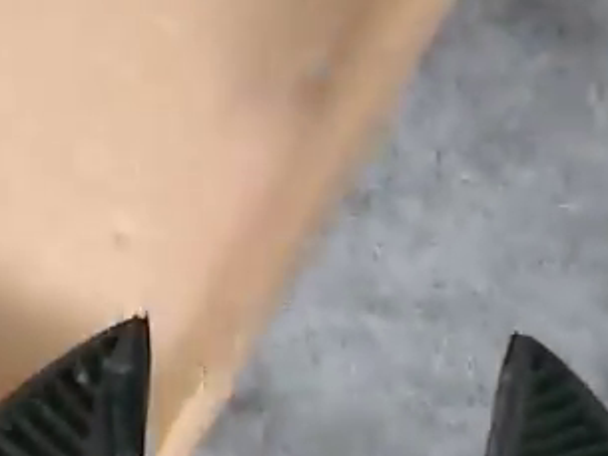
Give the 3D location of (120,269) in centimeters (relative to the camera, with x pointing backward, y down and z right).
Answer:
(-19.1, 0.9, -3.9)

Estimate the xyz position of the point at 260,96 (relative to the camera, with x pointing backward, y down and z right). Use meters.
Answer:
(-0.180, -0.027, -0.009)

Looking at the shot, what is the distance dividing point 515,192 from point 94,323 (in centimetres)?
9.3

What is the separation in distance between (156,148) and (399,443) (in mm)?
80

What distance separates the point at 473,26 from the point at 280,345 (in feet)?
0.243

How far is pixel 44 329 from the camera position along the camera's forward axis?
196 mm

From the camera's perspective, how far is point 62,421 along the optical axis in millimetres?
109

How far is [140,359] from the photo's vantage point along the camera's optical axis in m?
0.126

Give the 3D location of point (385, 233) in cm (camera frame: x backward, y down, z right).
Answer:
(-18.0, 0.1, 1.6)

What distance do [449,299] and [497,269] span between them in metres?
0.011

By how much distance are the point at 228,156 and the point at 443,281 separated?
0.050 meters

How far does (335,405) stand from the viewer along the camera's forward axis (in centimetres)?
18.9

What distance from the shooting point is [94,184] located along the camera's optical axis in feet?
0.614

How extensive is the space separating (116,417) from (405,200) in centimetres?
8.2

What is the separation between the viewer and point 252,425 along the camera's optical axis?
191 mm

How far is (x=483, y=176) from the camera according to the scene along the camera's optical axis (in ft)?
0.579

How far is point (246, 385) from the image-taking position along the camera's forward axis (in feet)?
0.621

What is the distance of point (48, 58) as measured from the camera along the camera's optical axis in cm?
18.1
